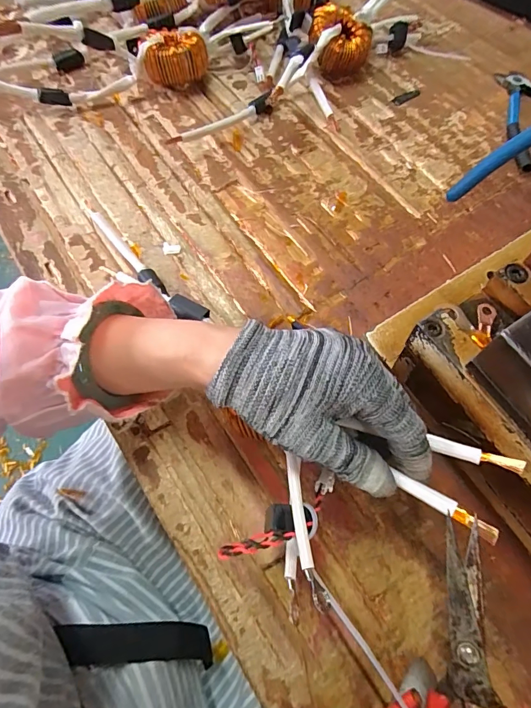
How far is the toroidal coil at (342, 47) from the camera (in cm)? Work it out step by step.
Opposite edges: (337, 4), (337, 85)
True span ≈ 9.2 cm
Span in pixels = 85 - 4 = 81 px
Focal length ≈ 410 px
Depth = focal length × true span / span in pixels = 410 × 9.2 / 81 = 46.6 cm
